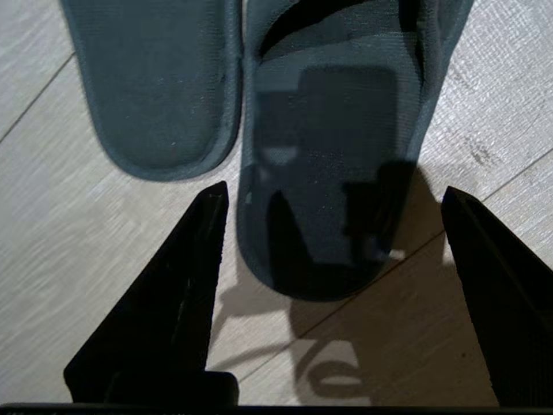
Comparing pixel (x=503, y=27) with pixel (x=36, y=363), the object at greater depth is pixel (x=36, y=363).
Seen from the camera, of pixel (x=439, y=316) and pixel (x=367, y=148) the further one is pixel (x=439, y=316).
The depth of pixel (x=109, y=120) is 19.3 centimeters.
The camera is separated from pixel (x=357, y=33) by 16.0 centimeters.
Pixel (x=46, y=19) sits 19.0 centimeters from the camera.
